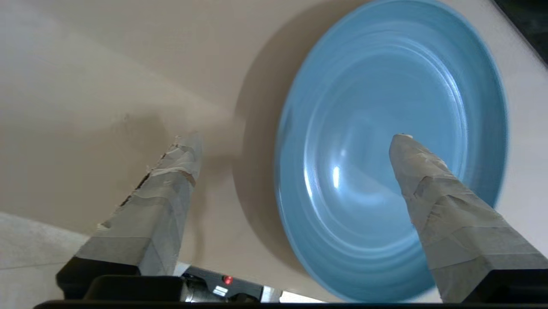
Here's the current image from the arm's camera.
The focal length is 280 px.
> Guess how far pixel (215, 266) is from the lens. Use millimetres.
Approx. 169 mm
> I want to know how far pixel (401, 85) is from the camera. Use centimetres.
Approx. 20.3 cm
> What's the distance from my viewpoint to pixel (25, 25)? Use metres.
Approx. 0.123 m
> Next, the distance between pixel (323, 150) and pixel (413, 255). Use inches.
Approx. 4.5 in
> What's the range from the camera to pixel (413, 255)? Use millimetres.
Approx. 214 mm
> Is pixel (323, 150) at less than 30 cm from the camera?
Yes
